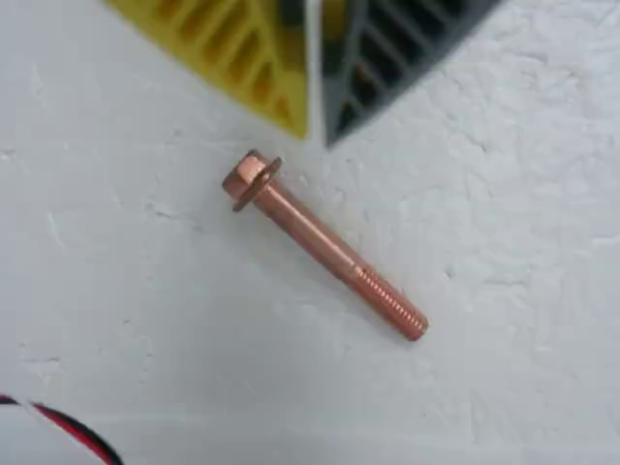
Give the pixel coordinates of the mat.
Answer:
(145,338)

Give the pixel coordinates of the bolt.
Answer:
(325,253)

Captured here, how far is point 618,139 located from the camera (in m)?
0.19
